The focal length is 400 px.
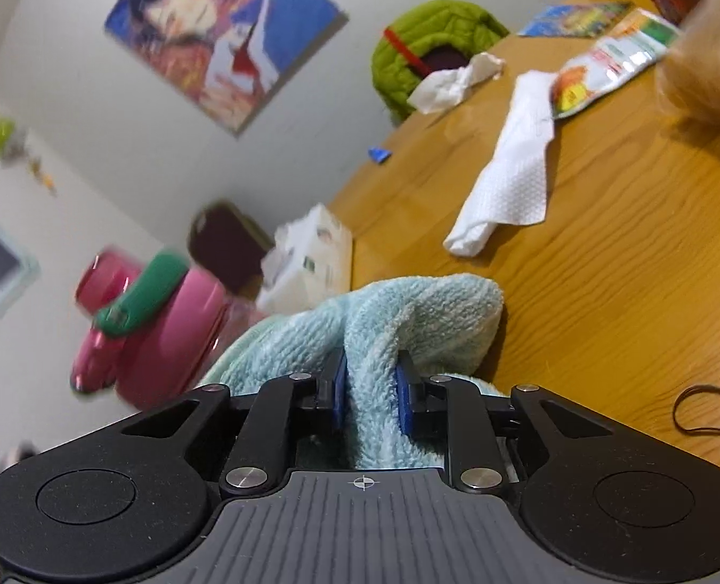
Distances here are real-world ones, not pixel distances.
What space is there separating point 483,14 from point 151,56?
1677 millimetres

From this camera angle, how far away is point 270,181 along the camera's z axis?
2.04 meters

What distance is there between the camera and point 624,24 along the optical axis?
275 mm

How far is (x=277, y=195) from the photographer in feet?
6.82

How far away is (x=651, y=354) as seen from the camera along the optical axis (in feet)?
0.42

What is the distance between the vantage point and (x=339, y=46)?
1.65m

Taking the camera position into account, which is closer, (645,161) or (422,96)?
(645,161)

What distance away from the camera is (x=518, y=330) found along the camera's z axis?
7.94 inches

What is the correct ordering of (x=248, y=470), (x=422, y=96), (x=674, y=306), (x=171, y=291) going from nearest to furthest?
(x=248, y=470) → (x=674, y=306) → (x=171, y=291) → (x=422, y=96)

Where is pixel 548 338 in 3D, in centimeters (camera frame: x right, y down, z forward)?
(9.3, 2.4, 18.2)

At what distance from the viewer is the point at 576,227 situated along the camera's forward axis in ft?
0.68

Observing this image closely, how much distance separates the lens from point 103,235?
190.5 centimetres

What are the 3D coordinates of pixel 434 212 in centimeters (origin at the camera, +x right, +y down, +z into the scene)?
(7.4, -8.0, 39.3)

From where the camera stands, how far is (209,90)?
1.78m

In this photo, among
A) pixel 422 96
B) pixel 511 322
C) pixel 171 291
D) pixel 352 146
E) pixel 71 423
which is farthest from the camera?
pixel 352 146

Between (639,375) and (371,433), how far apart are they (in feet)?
0.37

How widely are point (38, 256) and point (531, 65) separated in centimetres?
209.9

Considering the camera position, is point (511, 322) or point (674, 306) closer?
point (674, 306)

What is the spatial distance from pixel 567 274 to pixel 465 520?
0.18m

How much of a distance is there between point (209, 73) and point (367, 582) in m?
2.19

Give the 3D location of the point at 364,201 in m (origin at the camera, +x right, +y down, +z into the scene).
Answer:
(0.007, -0.146, 0.634)

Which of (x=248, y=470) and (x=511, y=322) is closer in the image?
(x=248, y=470)

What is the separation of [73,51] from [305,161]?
165.7cm
